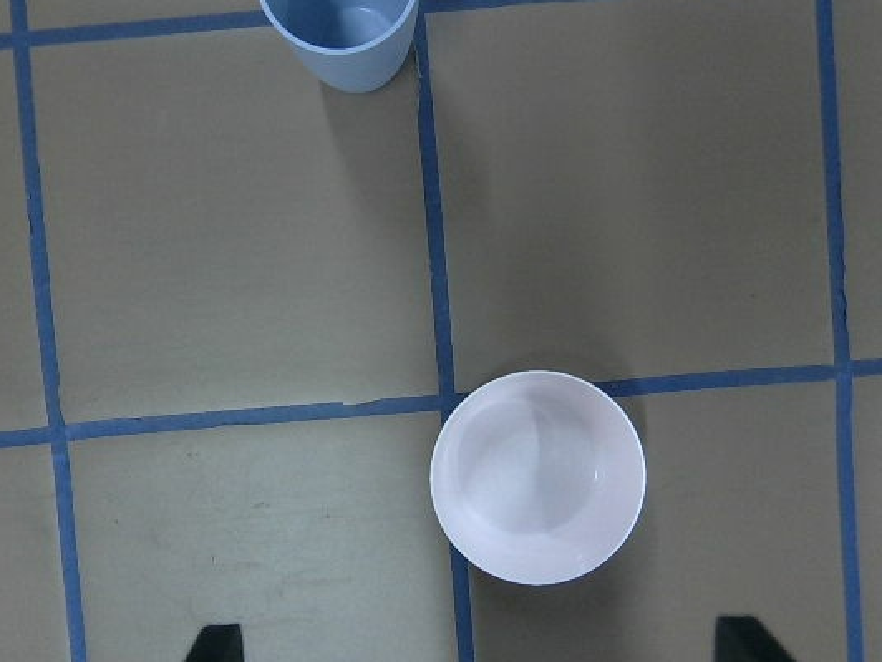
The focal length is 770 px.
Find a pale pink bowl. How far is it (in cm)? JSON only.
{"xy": [537, 477], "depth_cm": 47.4}
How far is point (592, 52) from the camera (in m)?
0.467
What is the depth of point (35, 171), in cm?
47.5
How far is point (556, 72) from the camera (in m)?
0.468
